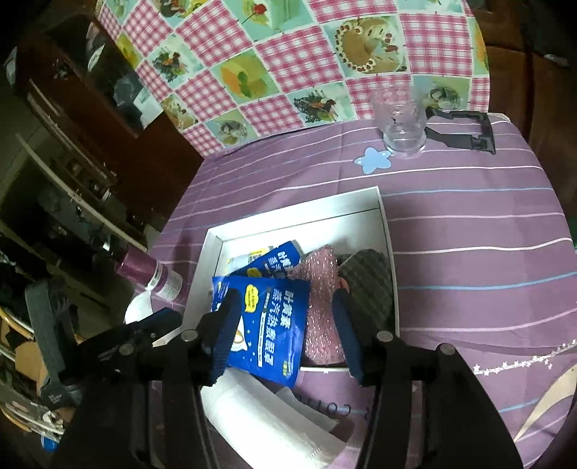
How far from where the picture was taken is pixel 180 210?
56.6 cm

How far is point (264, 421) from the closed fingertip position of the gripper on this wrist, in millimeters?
122

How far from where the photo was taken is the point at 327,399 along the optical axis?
17.4cm

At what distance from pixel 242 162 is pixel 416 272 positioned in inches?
18.19

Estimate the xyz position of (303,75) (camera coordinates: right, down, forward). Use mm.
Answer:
(32, -298, 327)

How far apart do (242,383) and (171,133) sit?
70.8cm

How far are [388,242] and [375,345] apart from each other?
0.149 m

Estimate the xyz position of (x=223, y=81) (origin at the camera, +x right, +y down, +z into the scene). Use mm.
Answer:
(-133, -331, 372)

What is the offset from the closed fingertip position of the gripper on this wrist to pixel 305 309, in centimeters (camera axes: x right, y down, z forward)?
(1.6, 2.3, 5.0)

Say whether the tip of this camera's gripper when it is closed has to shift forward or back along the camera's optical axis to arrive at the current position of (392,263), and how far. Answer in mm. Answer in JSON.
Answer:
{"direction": "forward", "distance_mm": 56}

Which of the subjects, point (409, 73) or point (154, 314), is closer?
point (154, 314)

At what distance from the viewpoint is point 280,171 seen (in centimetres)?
41.8

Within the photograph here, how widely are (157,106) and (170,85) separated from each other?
0.197 metres

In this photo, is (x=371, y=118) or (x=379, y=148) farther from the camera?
(x=371, y=118)

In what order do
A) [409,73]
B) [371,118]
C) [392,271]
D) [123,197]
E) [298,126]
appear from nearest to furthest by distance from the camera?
[392,271], [409,73], [371,118], [298,126], [123,197]

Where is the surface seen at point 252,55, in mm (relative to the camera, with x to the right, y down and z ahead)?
(-61, -331, 299)

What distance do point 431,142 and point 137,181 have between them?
117.8 centimetres

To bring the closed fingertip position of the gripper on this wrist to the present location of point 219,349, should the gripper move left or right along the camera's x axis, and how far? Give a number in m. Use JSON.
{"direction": "left", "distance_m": 0.027}

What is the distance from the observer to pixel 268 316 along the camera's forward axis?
19.3 centimetres

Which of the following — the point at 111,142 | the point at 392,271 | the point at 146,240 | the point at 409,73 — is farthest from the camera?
the point at 146,240

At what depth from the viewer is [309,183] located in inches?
14.17

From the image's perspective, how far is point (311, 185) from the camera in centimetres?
35.4

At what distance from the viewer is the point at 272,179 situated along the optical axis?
418 millimetres

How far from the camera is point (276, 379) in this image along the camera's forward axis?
0.572 feet

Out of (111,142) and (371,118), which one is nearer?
(371,118)

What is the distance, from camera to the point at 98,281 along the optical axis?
2.154m

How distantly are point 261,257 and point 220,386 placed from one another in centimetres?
16.5
